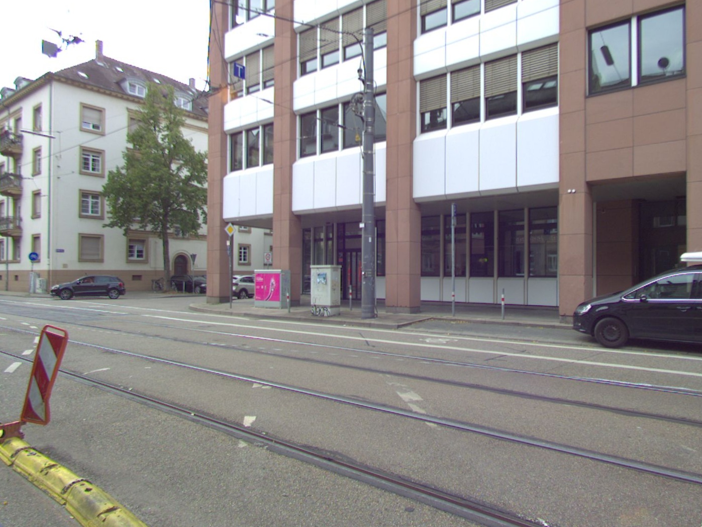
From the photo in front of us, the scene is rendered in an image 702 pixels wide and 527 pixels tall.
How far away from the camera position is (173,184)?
115 ft

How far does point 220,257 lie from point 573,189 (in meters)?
16.2

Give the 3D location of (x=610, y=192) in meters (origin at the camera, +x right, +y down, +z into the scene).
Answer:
(7.77, -2.07, 14.71)

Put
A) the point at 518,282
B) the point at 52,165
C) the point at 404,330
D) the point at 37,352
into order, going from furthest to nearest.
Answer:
the point at 52,165
the point at 518,282
the point at 404,330
the point at 37,352

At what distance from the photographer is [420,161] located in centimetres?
1668

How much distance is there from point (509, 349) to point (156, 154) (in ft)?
128

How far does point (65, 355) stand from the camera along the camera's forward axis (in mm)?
9336

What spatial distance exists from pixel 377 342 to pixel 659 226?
15192 mm

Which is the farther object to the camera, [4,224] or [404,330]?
[4,224]

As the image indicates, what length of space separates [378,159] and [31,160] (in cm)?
3354

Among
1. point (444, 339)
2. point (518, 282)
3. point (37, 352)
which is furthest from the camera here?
point (518, 282)

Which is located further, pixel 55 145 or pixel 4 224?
pixel 4 224

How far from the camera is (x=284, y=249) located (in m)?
20.8

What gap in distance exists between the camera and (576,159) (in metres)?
13.3

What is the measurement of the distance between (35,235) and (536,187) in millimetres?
37867

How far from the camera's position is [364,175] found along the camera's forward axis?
18290 millimetres

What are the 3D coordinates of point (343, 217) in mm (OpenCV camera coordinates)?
(-311, -1893, 21513)

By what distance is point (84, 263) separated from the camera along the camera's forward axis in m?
38.0

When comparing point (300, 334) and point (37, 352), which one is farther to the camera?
point (300, 334)

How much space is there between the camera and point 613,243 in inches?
639

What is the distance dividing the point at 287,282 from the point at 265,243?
1326 inches

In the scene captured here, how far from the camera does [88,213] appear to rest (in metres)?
38.5

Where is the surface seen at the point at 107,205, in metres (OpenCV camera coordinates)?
(-18.66, -4.29, 39.37)
